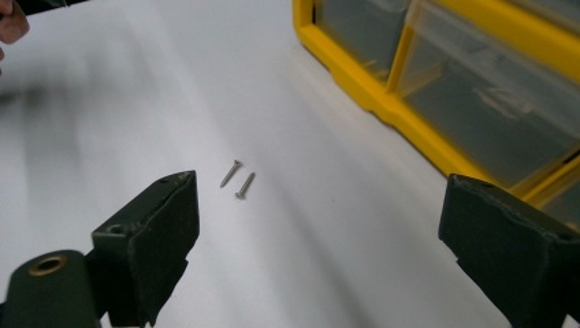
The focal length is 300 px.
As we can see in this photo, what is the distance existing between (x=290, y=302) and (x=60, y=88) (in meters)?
0.313

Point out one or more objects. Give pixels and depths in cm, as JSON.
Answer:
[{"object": "screws", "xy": [230, 174], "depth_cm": 23.6}]

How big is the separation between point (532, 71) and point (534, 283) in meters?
0.116

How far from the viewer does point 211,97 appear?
0.943 ft

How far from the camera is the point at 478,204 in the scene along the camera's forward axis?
0.261ft

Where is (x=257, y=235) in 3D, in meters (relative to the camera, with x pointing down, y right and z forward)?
(0.050, -0.022, 0.208)

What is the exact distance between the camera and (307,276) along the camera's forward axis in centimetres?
19.1

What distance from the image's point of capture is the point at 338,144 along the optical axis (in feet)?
0.811

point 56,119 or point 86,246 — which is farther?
point 56,119

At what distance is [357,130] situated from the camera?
254 millimetres

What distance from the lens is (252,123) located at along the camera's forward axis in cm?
26.6

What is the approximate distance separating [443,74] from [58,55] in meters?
0.397

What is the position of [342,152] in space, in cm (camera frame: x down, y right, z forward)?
(-0.9, 4.3, 24.2)

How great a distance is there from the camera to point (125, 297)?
0.062m

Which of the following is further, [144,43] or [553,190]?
[144,43]

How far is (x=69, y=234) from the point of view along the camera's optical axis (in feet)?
0.713

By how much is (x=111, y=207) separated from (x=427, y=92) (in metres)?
0.250
